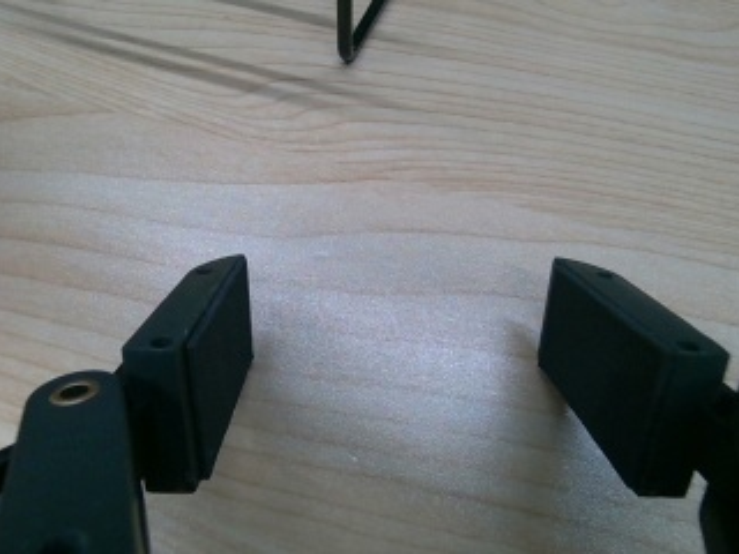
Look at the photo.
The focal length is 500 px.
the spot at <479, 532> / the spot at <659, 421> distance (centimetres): 4.1
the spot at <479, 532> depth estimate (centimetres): 9.1
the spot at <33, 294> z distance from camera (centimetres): 11.1
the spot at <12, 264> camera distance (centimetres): 11.5
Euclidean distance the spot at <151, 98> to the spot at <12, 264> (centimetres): 5.9
